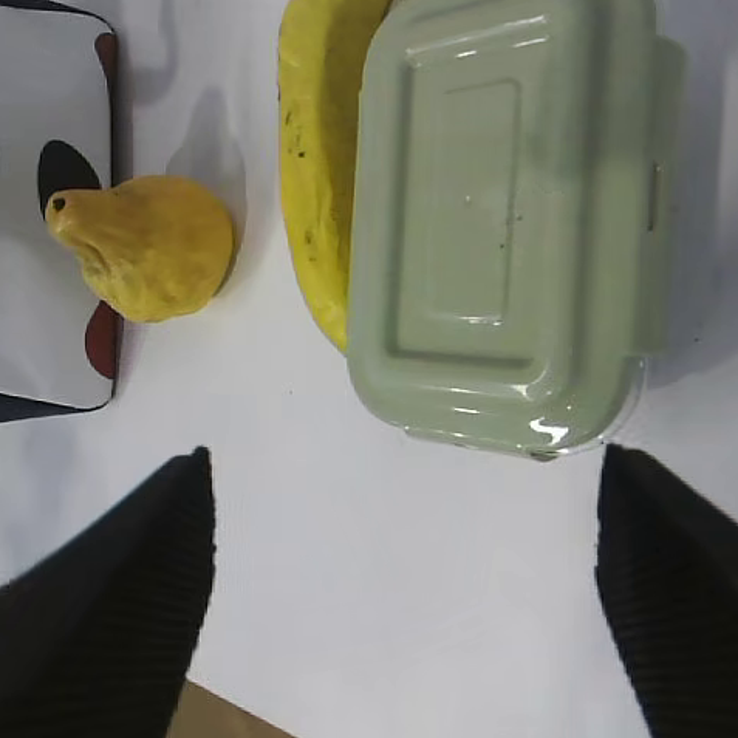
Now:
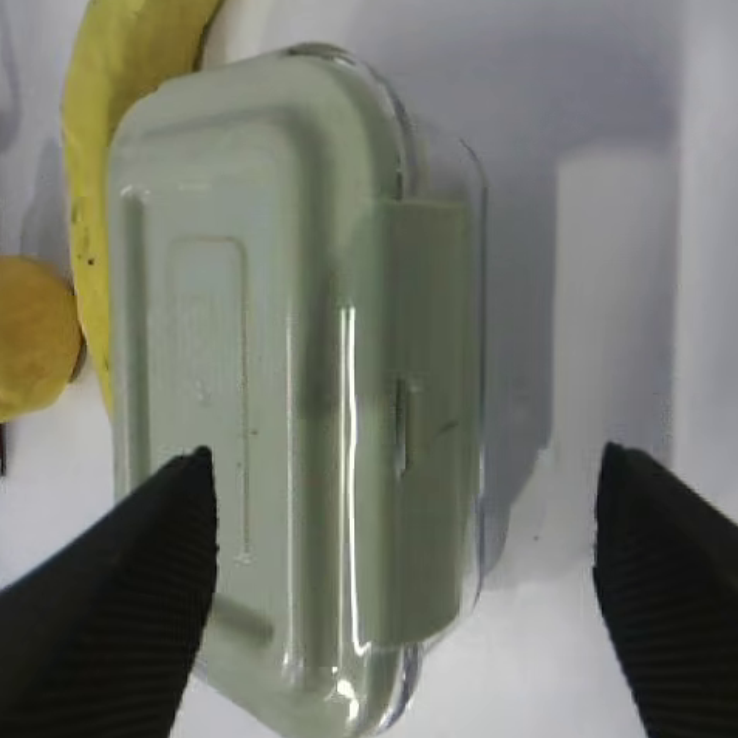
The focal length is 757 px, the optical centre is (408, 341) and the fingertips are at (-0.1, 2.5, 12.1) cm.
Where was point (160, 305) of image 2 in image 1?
[425, 142]
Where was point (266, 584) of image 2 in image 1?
[526, 330]
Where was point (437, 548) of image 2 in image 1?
[665, 294]
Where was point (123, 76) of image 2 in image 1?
[342, 9]
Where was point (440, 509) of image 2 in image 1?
[667, 267]
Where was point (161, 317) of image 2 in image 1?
[432, 149]
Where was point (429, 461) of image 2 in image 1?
[663, 230]
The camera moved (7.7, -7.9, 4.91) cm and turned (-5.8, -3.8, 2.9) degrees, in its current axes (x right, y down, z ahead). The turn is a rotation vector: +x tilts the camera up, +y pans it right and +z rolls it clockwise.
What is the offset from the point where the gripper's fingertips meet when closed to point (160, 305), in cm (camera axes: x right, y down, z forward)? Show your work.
In image 1: (425, 142)
Lens distortion: small
With the camera's turn undone = (425, 142) rotated by (5.8, 3.8, -2.9) degrees = (464, 55)
Shift in x = 464 - 160 = 304 px
Pixels from centre = 464 - 408 = 56 px
Depth = (focal length × move right - pixels from centre × move ahead) / shift = (757 × 7.7 - 56 × 4.91) / 304 = (5828.9 - 274.96) / 304 = 5553.94 / 304 = 18.3 cm
Right of the camera = (x - centre x) × depth / focal length = (160 - 408) × 18.3 / 757 = -6.0 cm
Down from the camera = (y - centre y) × depth / focal length = (305 - 341) × 18.3 / 757 = -0.9 cm
From the fingertips = (right, down, depth) - fingertips = (-6.0, -0.9, 18.3) - (-0.1, 2.5, 12.1) = (-5.9, -3.4, 6.2) cm
Between the fingers? no
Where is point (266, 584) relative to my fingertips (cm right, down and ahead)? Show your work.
In image 1: (526, 330)
Lens distortion: small
With the camera's turn undone = (526, 330) rotated by (5.8, 3.8, -2.9) degrees = (576, 245)
Shift in y = 245 - 584 = -339 px
Pixels from centre = 245 - 341 = -96 px
Depth = (focal length × move down - pixels from centre × move ahead) / shift = (757 × (-7.9) - (-96) × 4.91) / (-339) = (-5980.3 - (-471.36)) / (-339) = -5508.94 / (-339) = 16.3 cm
Right of the camera = (x - centre x) × depth / focal length = (266 - 408) × 16.3 / 757 = -3.1 cm
Down from the camera = (y - centre y) × depth / focal length = (584 - 341) × 16.3 / 757 = 5.2 cm
From the fingertips = (right, down, depth) - fingertips = (-3.1, 5.2, 16.3) - (-0.1, 2.5, 12.1) = (-3.0, 2.7, 4.2) cm
Between the fingers? no
